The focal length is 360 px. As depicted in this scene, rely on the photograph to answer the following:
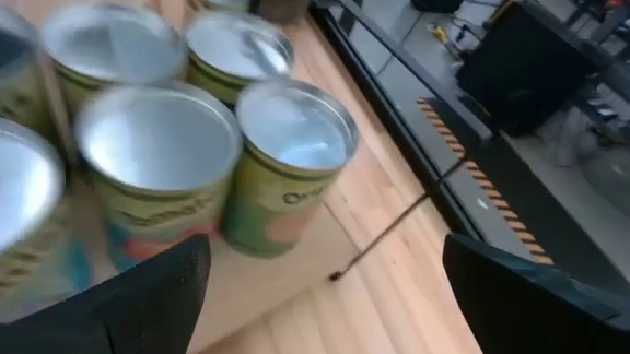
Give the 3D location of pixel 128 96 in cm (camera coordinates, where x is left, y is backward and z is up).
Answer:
(8.8, -16.4, 3.8)

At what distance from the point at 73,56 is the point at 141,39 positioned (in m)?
0.037

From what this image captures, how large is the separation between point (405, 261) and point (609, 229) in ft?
7.407

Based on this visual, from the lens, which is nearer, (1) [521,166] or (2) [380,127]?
(2) [380,127]

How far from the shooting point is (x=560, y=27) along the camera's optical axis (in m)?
1.931

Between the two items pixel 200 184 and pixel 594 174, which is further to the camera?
pixel 594 174

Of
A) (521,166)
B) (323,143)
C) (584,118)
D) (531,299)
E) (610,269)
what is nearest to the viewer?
(531,299)

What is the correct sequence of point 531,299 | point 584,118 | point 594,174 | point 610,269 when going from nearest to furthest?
point 531,299, point 610,269, point 594,174, point 584,118

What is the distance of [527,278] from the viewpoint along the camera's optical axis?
0.248ft

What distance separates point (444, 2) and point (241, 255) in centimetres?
329.2

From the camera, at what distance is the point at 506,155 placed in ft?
6.861

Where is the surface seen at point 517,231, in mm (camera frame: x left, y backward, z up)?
(-967, -1719, -259)

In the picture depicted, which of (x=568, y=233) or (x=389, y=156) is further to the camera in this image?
(x=568, y=233)

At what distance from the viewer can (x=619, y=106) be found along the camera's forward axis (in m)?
2.352

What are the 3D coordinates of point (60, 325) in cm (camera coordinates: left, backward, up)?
(4.0, -5.2, -2.3)

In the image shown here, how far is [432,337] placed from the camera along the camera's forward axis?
11.89 inches

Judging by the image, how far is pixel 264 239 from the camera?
0.733ft

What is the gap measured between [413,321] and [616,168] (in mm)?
2749

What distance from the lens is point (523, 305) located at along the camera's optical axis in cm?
7.6

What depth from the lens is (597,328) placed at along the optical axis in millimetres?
60

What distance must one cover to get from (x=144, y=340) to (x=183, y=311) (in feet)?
0.055

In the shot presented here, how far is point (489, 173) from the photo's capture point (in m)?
1.925

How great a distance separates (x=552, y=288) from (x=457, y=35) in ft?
10.445
